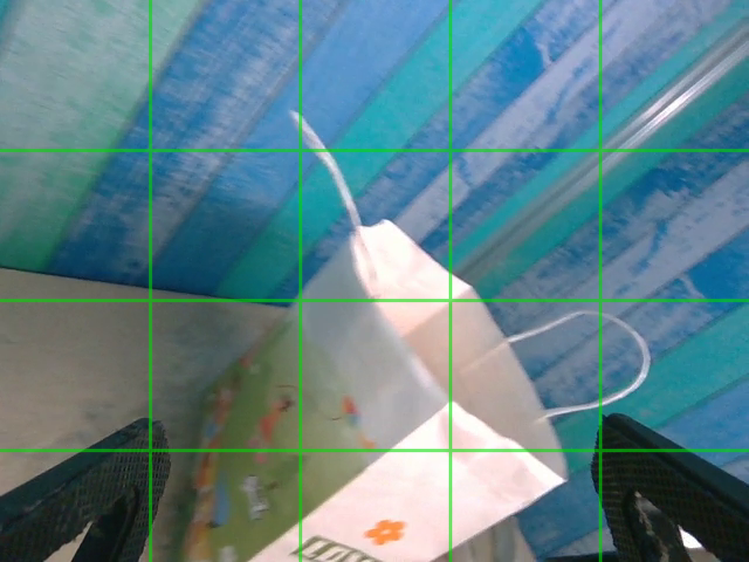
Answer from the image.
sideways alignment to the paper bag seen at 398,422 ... right by 1.0 cm
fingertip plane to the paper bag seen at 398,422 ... 11.3 cm
